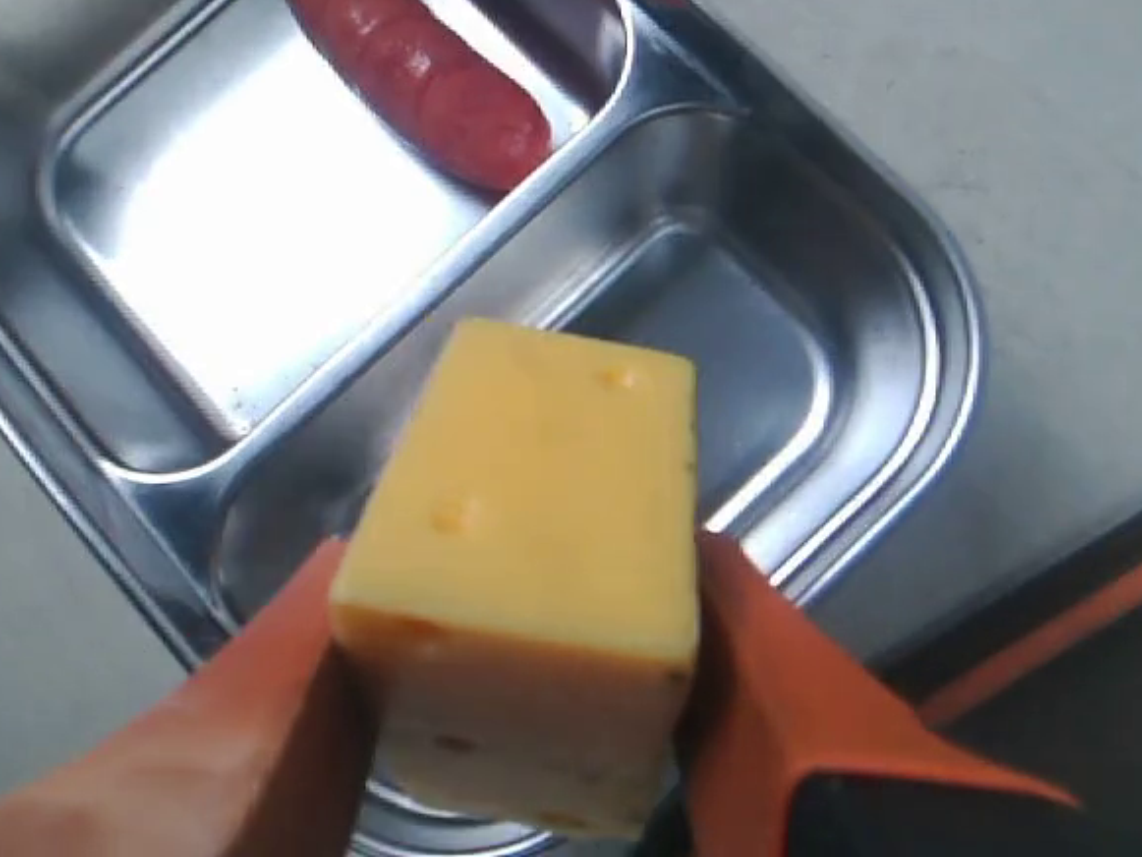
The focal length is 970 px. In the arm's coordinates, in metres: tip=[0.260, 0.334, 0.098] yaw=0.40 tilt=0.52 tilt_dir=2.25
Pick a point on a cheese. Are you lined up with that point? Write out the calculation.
Cheese: pixel (537, 484)
Where the gripper would land: (529, 602)
Error right in the picture ~ 0.004 m
Error up in the picture ~ 0.015 m
Picture right, in the arm's axes = (cos(yaw), sin(yaw)) = (cos(0.40), sin(0.40)) = (0.921, 0.389)
Picture up, in the arm's axes = (-sin(yaw), cos(yaw)) = (-0.389, 0.921)
Move = error right * picture right + error up * picture up = 0.004 * (0.921, 0.389) + 0.015 * (-0.389, 0.921) = (-0.002, 0.015) m
New position = tip + move = (0.260, 0.334) + (-0.002, 0.015) = (0.258, 0.349) m
Length of the move = sqrt((-0.002)**2 + 0.015**2) = 0.015 m
Lined up (within 0.02 m)? 0.015 < 0.02, so yes
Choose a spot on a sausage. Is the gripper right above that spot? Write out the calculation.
Sausage: pixel (409, 52)
Where the gripper would land: (529, 602)
Error right in the picture ~ -0.041 m
Error up in the picture ~ 0.112 m
Picture right, in the arm's axes = (cos(yaw), sin(yaw)) = (cos(0.40), sin(0.40)) = (0.921, 0.389)
Picture up, in the arm's axes = (-sin(yaw), cos(yaw)) = (-0.389, 0.921)
Move = error right * picture right + error up * picture up = -0.041 * (0.921, 0.389) + 0.112 * (-0.389, 0.921) = (-0.081, 0.087) m
New position = tip + move = (0.260, 0.334) + (-0.081, 0.087) = (0.179, 0.421) m
Length of the move = sqrt((-0.081)**2 + 0.087**2) = 0.119 m
Lined up (within 0.02 m)? 0.119 >= 0.02, so no
